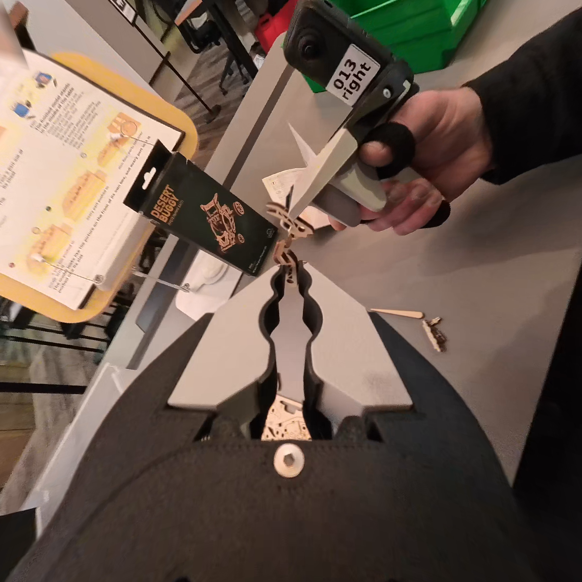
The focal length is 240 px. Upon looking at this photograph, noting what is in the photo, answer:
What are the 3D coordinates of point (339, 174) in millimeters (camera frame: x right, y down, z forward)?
(31, -75, 158)

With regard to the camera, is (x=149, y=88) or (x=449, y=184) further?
(x=149, y=88)

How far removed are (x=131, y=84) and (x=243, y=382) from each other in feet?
1.572

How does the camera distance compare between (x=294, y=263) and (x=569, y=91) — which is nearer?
(x=294, y=263)

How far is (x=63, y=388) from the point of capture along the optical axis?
1.486 meters

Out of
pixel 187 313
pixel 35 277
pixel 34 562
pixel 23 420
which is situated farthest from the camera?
pixel 23 420

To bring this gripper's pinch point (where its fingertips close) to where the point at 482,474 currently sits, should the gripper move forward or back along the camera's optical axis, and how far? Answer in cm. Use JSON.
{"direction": "back", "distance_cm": 10.1}

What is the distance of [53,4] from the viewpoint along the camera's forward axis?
115.37 inches

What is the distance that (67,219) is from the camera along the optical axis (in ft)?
1.080

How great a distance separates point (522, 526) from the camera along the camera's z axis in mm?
170

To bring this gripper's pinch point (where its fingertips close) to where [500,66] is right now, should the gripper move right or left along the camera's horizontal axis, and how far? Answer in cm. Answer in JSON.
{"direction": "right", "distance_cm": 16.1}

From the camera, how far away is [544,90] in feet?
0.572

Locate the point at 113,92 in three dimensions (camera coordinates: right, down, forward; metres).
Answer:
(-0.251, -0.281, 0.345)

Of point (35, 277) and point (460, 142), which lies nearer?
point (460, 142)

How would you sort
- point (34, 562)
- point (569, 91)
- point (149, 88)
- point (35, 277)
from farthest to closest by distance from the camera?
point (149, 88) → point (35, 277) → point (569, 91) → point (34, 562)

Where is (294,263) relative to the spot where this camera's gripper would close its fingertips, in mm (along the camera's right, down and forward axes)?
(2, -1, -6)

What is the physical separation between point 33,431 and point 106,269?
11.171ft

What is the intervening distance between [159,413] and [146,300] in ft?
2.103

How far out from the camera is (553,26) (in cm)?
17.4

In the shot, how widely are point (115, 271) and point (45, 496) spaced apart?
37.9cm

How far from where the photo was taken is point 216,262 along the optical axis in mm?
476

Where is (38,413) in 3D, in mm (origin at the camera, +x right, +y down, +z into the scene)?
(-2631, 1280, 2543)

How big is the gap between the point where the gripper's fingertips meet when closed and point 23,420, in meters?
3.761

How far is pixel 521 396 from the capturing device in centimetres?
19.2

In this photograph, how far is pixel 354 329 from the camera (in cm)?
8.7

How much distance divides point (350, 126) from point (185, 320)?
44.8 cm

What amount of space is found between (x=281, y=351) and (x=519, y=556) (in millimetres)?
302
